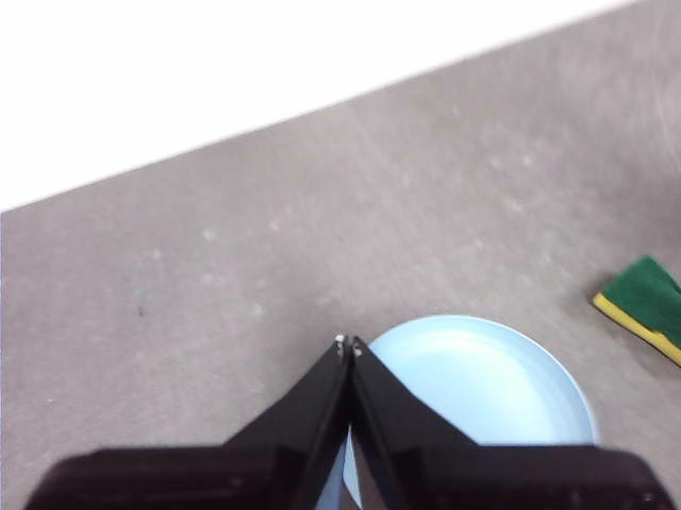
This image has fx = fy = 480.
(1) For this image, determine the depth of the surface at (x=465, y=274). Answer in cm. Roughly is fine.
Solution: 52 centimeters, roughly.
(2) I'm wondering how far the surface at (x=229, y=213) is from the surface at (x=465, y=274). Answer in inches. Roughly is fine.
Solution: Somewhere around 12 inches.
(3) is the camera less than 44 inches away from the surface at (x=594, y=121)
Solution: Yep
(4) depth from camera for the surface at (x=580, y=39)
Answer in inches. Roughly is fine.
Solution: 32 inches or so.
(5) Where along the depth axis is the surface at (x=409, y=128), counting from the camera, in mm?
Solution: That's 709 millimeters.
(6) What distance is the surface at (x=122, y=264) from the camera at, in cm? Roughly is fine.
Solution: I'd estimate 59 centimeters.
